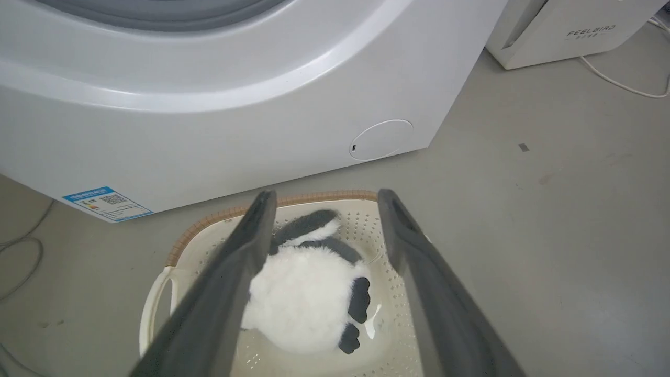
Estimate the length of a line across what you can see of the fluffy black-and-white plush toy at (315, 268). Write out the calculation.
Actual size ≈ 17.4 cm
Edges: (296, 352), (329, 210)
Apparent size = √((329 - 296)² + (352 - 210)²) = 146 px
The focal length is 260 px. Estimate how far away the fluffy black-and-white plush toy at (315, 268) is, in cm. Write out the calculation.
Distance from the camera = focal length · actual size / apparent size = 260 · 17.4 / 146 = 31.0 cm
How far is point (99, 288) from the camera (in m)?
0.425
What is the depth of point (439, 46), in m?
0.291
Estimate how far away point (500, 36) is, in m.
0.601
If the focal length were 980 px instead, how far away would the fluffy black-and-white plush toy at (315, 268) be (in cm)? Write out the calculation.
Distance from the camera = focal length · actual size / apparent size = 980 · 17.4 / 146 = 116.8 cm
